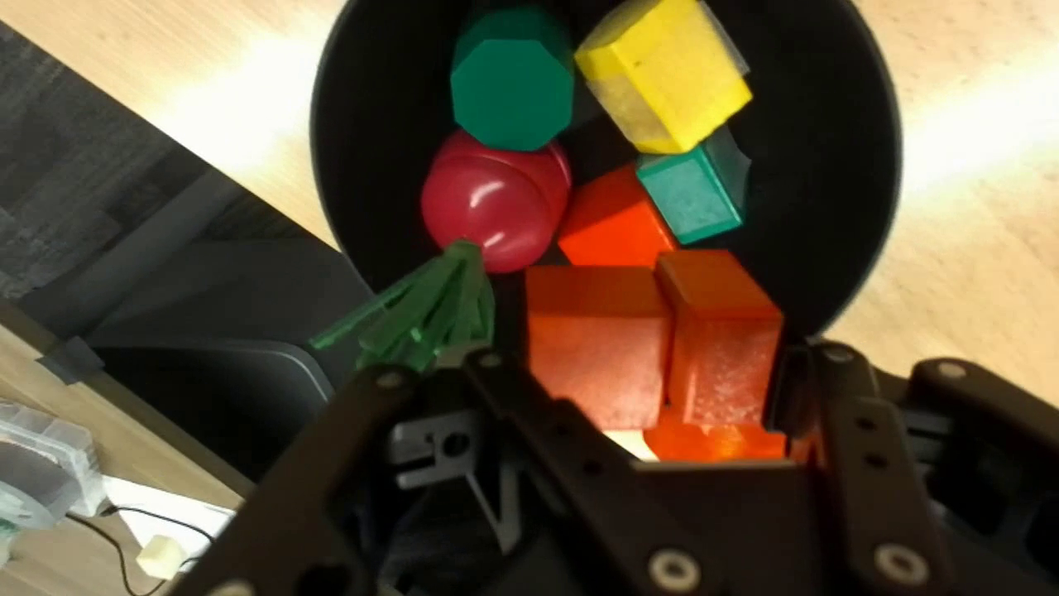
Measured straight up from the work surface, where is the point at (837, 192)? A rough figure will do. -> Roughly 54 mm
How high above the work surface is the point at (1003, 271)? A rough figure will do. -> Roughly 0 mm
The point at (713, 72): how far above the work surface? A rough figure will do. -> Roughly 37 mm
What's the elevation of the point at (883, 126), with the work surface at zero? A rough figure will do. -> Roughly 58 mm
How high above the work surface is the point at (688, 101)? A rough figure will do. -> Roughly 44 mm
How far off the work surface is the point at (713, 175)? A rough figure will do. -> Roughly 45 mm
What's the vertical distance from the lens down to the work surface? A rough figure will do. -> Roughly 229 mm
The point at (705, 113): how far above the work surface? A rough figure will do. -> Roughly 43 mm
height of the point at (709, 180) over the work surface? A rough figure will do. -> Roughly 45 mm
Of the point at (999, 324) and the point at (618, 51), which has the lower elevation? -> The point at (999, 324)
